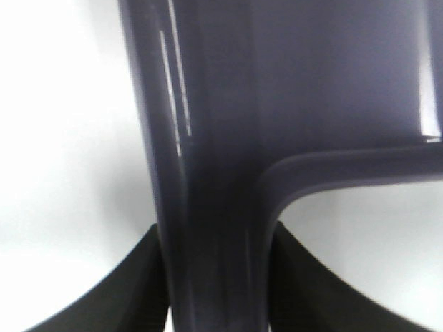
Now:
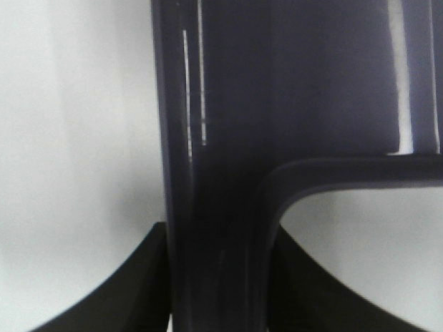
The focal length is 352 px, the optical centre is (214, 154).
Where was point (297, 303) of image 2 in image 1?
on the gripper
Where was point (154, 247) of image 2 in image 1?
on the gripper
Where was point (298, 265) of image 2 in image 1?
on the gripper
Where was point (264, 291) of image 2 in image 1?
on the gripper
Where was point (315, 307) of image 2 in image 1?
on the gripper
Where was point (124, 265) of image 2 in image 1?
on the gripper
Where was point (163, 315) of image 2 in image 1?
on the gripper
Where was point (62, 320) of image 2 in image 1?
on the gripper
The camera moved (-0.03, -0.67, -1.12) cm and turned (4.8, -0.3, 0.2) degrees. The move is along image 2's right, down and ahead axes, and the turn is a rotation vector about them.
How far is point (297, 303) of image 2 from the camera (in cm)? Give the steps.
In image 1: it moves with the camera, so can't triangulate
Depth ≈ 8.5 cm
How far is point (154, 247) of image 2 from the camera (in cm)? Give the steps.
In image 1: it moves with the camera, so can't triangulate
Depth ≈ 9.8 cm
